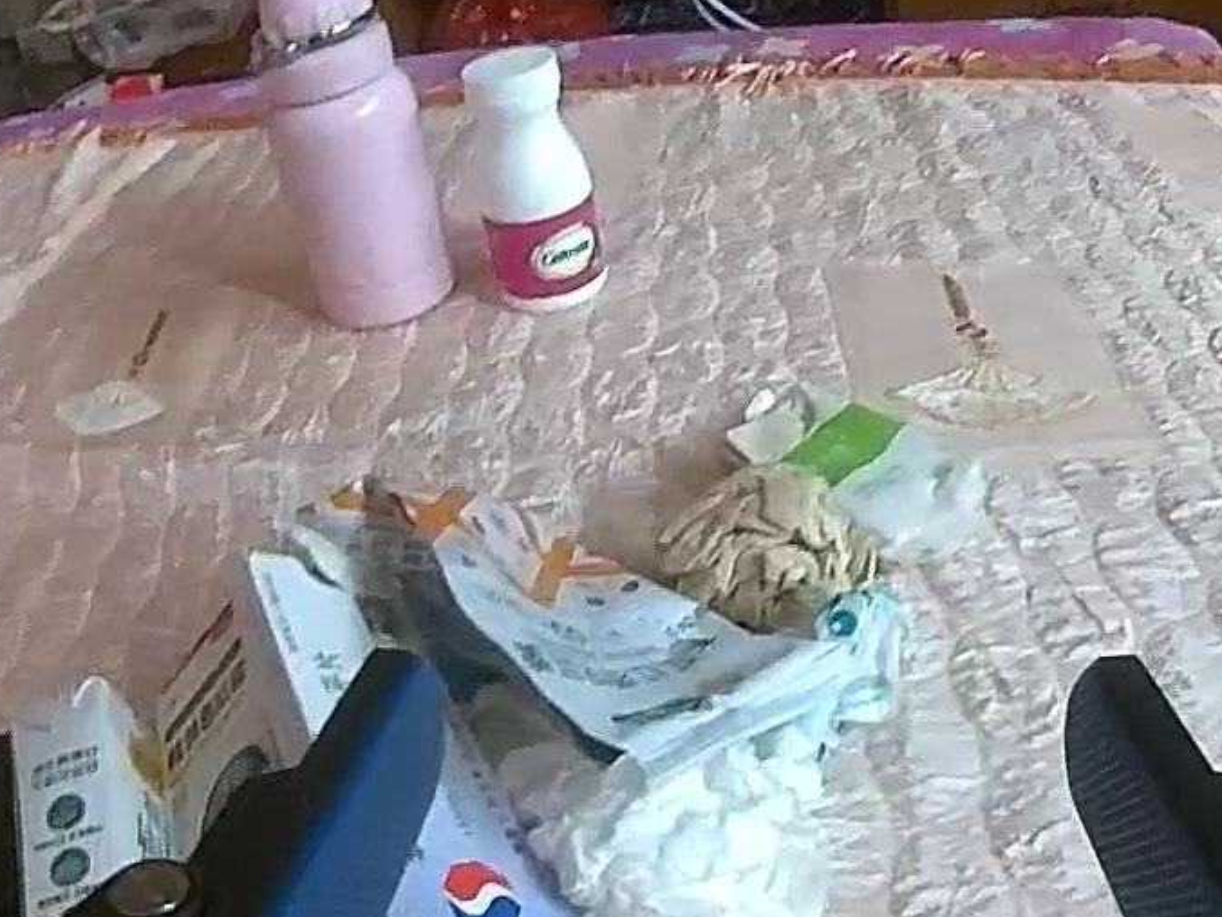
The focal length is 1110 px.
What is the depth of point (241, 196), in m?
0.614
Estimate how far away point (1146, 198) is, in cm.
50.2
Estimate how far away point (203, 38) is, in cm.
137.1
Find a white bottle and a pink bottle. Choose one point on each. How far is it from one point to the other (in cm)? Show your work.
White bottle: at (528, 165), depth ≈ 43.5 cm
Pink bottle: at (338, 107), depth ≈ 41.6 cm
Offset across the image ≈ 7.9 cm
Depth offset = 43.5 - 41.6 = 1.9 cm
Total distance = sqrt(offset across the image^2 + depth offset^2) = sqrt(7.9^2 + 1.9^2) = 8.1 cm
